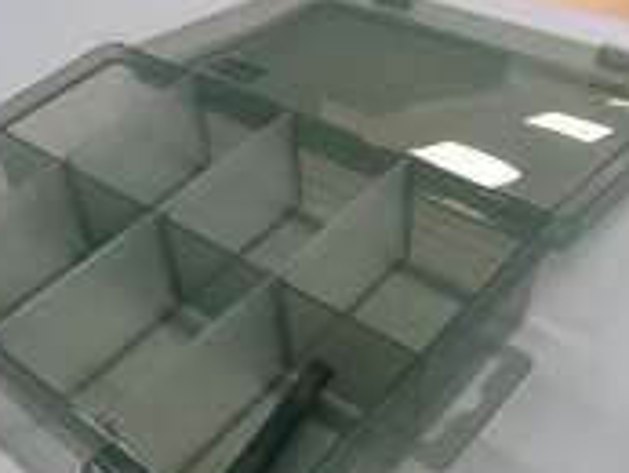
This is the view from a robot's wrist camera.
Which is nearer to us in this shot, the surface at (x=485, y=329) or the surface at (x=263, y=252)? the surface at (x=485, y=329)
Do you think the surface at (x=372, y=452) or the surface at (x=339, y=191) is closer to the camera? the surface at (x=372, y=452)
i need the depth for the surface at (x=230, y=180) 263 mm
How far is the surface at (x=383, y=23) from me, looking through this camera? 382 mm
